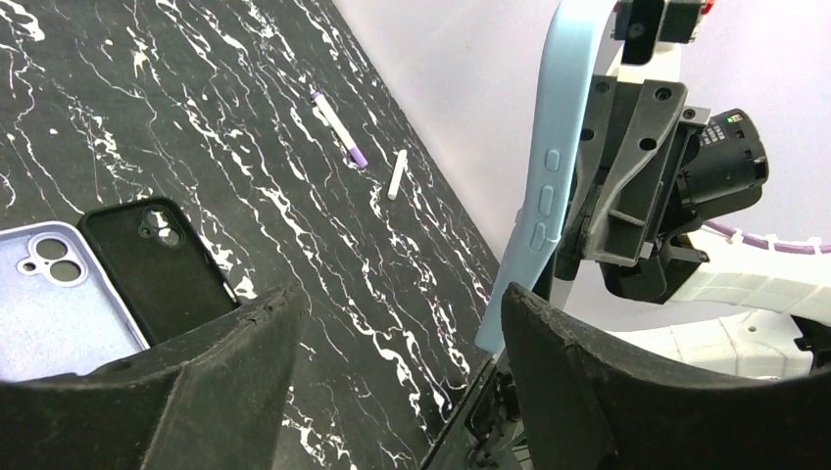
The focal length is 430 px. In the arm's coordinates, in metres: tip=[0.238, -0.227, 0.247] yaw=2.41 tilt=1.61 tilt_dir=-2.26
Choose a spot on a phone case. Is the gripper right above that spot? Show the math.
Phone case: at (166, 274)
Going straight down, the gripper lands at: (145, 437)
Error right in the image ≈ -0.032 m (as if seen from straight overhead; perspective puts the point's pixel right of the landing spot)
Error up in the image ≈ 0.111 m
Image right, in the arm's axes = (cos(yaw), sin(yaw)) = (cos(2.41), sin(2.41)) = (-0.744, 0.668)
Image up, in the arm's axes = (-sin(yaw), cos(yaw)) = (-0.668, -0.744)
Move = error right × image right + error up × image up = -0.032 × (-0.744, 0.668) + 0.111 × (-0.668, -0.744) = (-0.050, -0.104) m
New position = tip + move = (0.238, -0.227) + (-0.050, -0.104) = (0.188, -0.331) m
Length of the move = √((-0.050)² + (-0.104)²) = 0.115 m
Lined up (within 0.02 m)? 0.115 ≥ 0.02, so no
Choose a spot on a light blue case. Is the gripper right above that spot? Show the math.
Light blue case: at (575, 24)
Going straight down, the gripper lands at: (145, 437)
Error right in the image ≈ -0.033 m (as if seen from straight overhead; perspective puts the point's pixel right of the landing spot)
Error up in the image ≈ 0.011 m
Image right, in the arm's axes = (cos(yaw), sin(yaw)) = (cos(2.41), sin(2.41)) = (-0.744, 0.668)
Image up, in the arm's axes = (-sin(yaw), cos(yaw)) = (-0.668, -0.744)
Move = error right × image right + error up × image up = -0.033 × (-0.744, 0.668) + 0.011 × (-0.668, -0.744) = (0.017, -0.030) m
New position = tip + move = (0.238, -0.227) + (0.017, -0.030) = (0.255, -0.257) m
Length of the move = √(0.017² + (-0.030)²) = 0.034 m
Lined up (within 0.02 m)? 0.034 ≥ 0.02, so no
